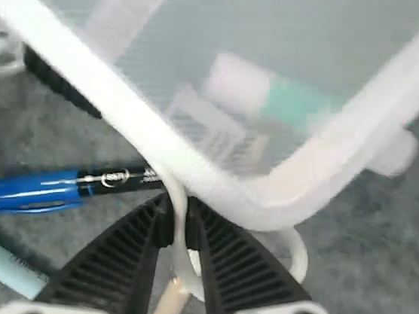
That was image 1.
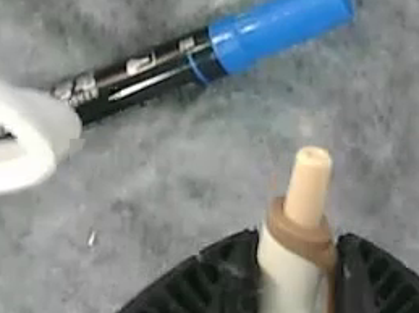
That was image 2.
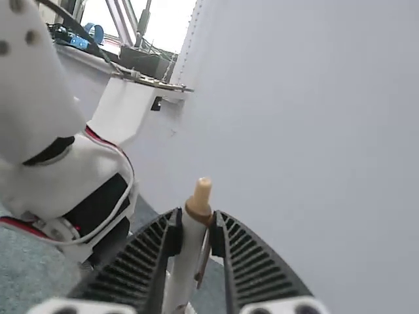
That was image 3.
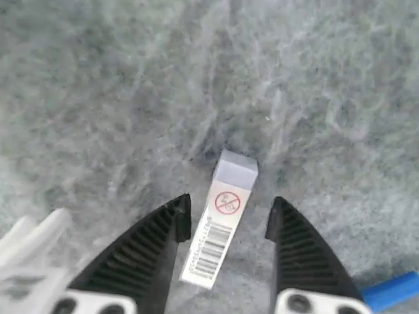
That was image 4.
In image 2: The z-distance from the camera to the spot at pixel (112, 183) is 16.7 cm.
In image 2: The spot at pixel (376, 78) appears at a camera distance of 14.6 cm.
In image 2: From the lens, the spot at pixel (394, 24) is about 14.1 cm away.
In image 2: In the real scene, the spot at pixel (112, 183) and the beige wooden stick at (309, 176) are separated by 5.9 cm, point to point.
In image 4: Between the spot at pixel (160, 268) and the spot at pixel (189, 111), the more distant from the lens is the spot at pixel (189, 111).
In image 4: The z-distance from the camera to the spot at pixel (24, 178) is 14.4 cm.
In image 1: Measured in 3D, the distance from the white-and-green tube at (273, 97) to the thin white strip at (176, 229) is 6.5 cm.
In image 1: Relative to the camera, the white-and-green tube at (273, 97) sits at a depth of 13.8 cm.
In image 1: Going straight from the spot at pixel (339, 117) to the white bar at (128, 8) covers 9.3 cm.
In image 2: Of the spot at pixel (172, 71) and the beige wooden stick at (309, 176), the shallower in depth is the beige wooden stick at (309, 176).
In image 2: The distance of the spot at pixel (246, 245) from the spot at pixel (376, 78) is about 4.6 cm.
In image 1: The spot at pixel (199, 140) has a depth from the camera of 14.3 cm.
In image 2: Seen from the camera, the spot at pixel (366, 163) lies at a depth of 15.3 cm.
